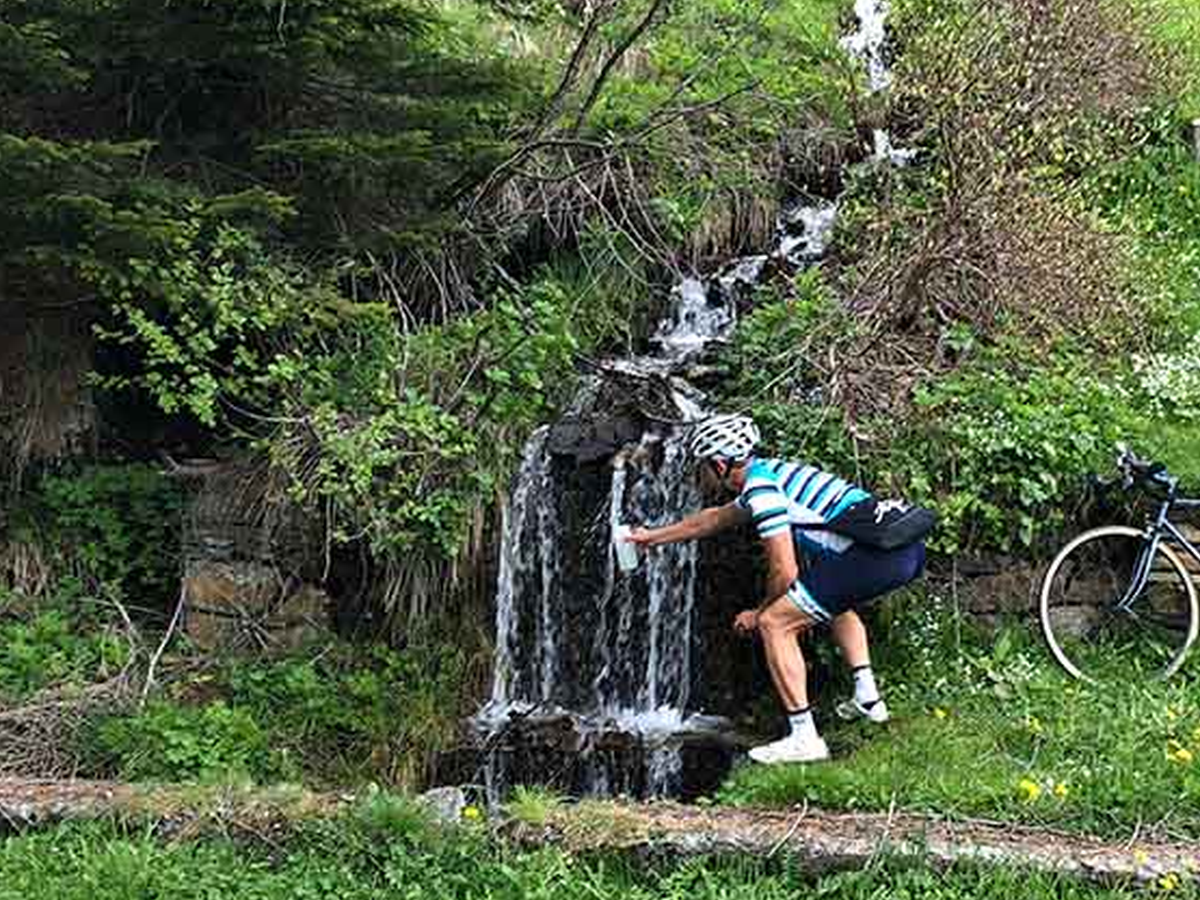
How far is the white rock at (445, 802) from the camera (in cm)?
532.8
